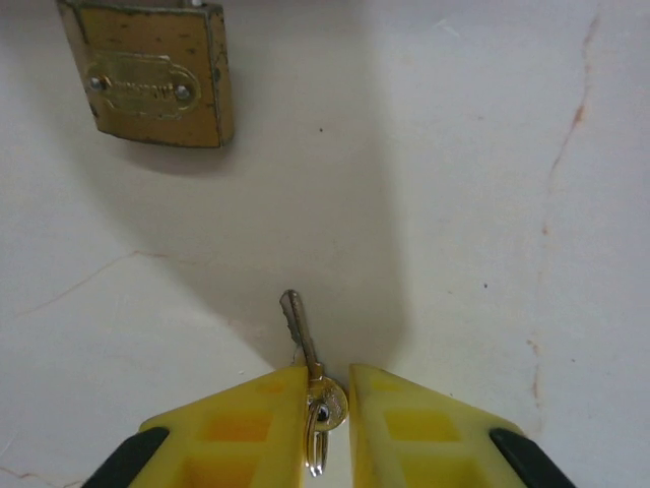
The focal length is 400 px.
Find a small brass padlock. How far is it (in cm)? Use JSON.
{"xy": [152, 86], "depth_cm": 7.5}
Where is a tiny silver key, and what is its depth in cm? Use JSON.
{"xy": [302, 330], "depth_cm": 9.4}
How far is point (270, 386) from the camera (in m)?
0.081
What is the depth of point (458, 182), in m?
0.083
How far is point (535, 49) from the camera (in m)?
0.078
